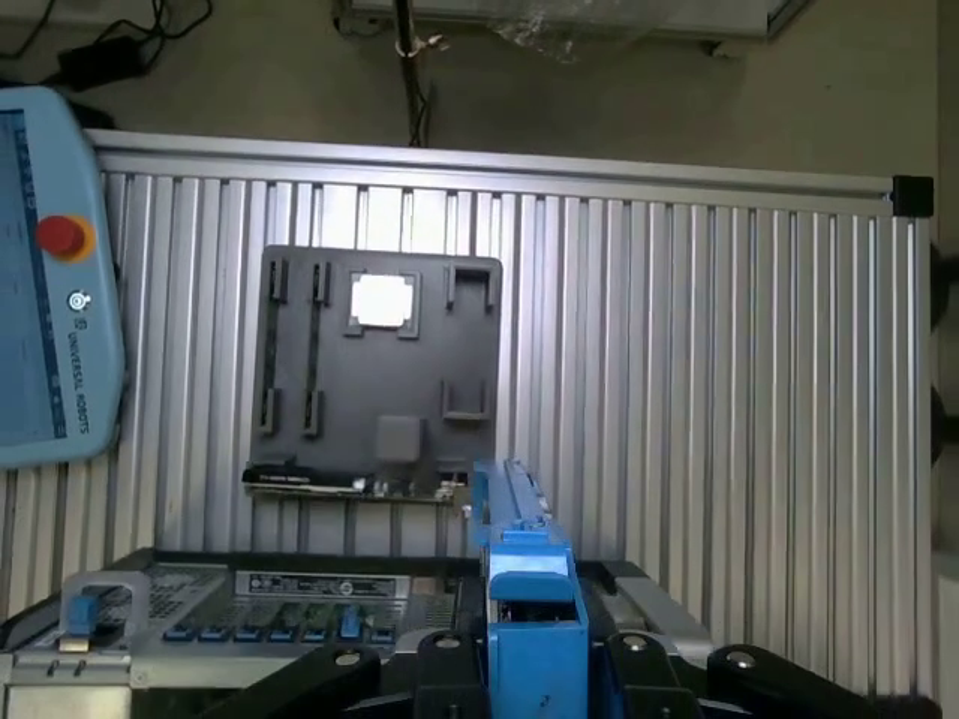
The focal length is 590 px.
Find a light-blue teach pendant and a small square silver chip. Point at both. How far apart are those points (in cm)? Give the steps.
Light-blue teach pendant: at (44, 301), depth ≈ 45.8 cm
Small square silver chip: at (381, 301), depth ≈ 49.4 cm
Gap in the image plane ≈ 26.0 cm
Depth gap = 49.4 - 45.8 = 3.6 cm
Straight-line distance = sqrt(gap in the image plane^2 + depth gap^2) = sqrt(26.0^2 + 3.6^2) = 26.2 cm
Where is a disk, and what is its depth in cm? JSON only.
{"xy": [531, 628], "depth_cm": 10.3}
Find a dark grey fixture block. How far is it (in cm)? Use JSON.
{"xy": [375, 390], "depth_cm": 50.0}
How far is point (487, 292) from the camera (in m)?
0.516
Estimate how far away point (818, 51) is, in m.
1.475
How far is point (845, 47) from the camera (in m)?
1.483
